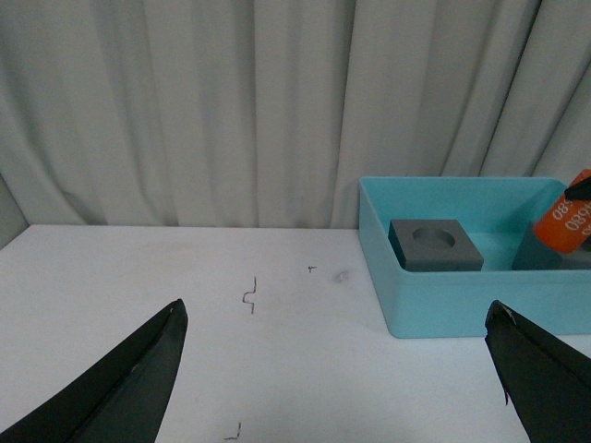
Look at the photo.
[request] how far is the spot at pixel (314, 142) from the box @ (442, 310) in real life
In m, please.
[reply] ~0.283 metres
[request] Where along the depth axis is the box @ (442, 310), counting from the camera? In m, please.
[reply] ~0.394 metres
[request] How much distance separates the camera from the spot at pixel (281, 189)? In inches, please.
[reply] ~22.7 inches
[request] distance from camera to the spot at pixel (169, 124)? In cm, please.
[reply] ~50.5 centimetres
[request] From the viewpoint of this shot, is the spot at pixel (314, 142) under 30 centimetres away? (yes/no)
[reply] no
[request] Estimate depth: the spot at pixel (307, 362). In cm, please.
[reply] ~39.6 centimetres
